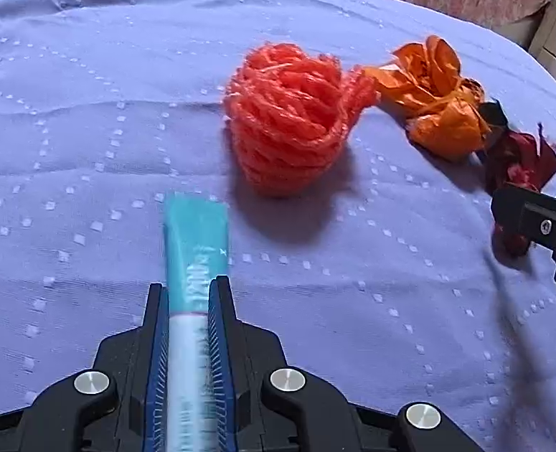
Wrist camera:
<question>Can you tell me which is farther away, the spot at (261,224) or the spot at (544,179)?</question>
<answer>the spot at (544,179)</answer>
<question>what is the distance from camera to the spot at (1,125) minus the distance to the spot at (169,432)</question>
<answer>2.5 inches</answer>
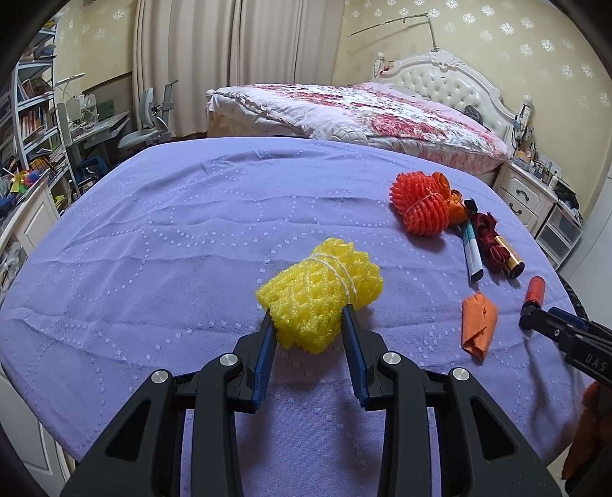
<question>Can you tell me which is farther away, the spot at (246,194) or the spot at (199,354)?</question>
<answer>the spot at (246,194)</answer>
<question>what is the distance from camera to the spot at (181,127) minus the distance to the spot at (300,383)</question>
<answer>77.5 inches</answer>
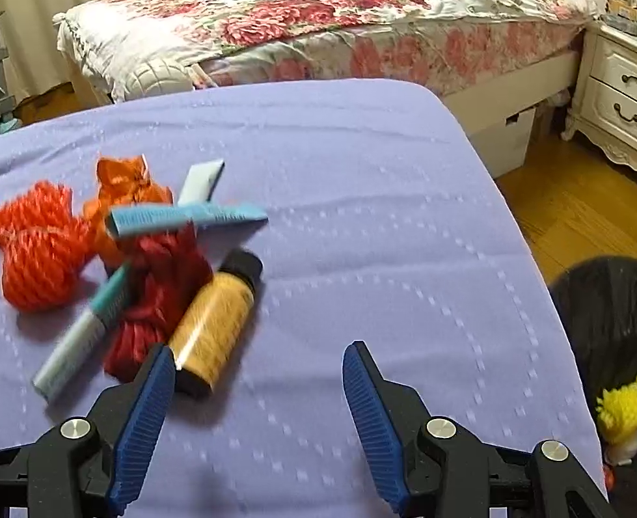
<question>Can you tell me which is farther away, the spot at (379,162) or the spot at (353,116)?</question>
<answer>the spot at (353,116)</answer>
<question>what is the distance from camera to the spot at (349,155) minus the distance to the spot at (497,248)</question>
<answer>2.5 inches</answer>
